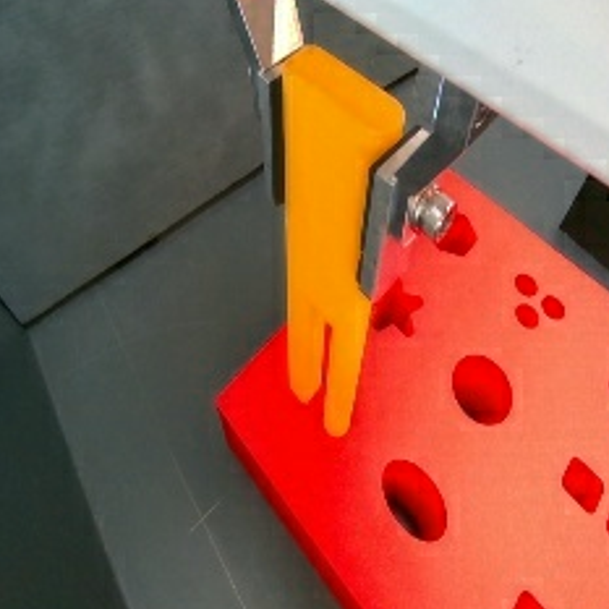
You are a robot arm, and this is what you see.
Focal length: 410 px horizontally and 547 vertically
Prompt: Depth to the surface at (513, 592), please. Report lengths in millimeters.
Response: 196mm

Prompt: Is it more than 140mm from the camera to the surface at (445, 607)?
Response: yes

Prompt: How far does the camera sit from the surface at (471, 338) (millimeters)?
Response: 259mm

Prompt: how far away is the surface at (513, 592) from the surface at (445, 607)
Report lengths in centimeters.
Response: 3.5cm

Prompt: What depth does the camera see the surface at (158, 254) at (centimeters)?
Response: 35.0cm

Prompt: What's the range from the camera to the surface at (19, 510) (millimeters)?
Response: 200mm

